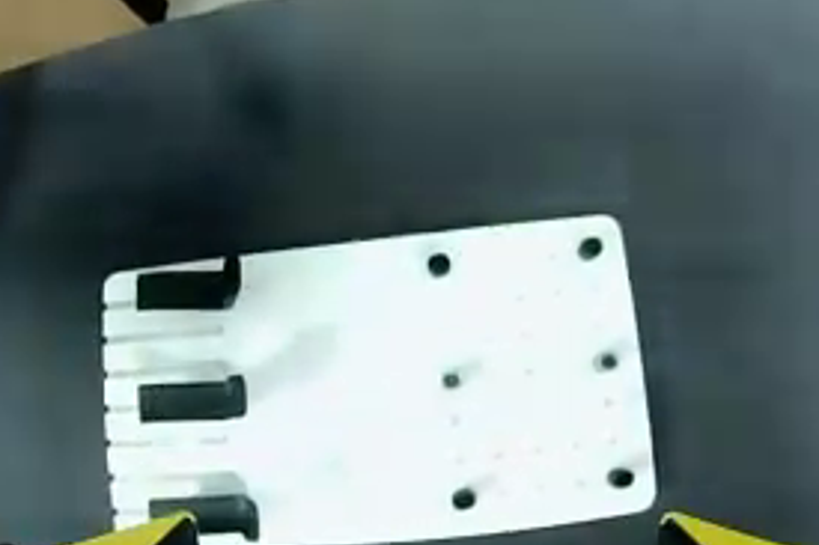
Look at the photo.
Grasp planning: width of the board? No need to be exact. 158 millimetres.
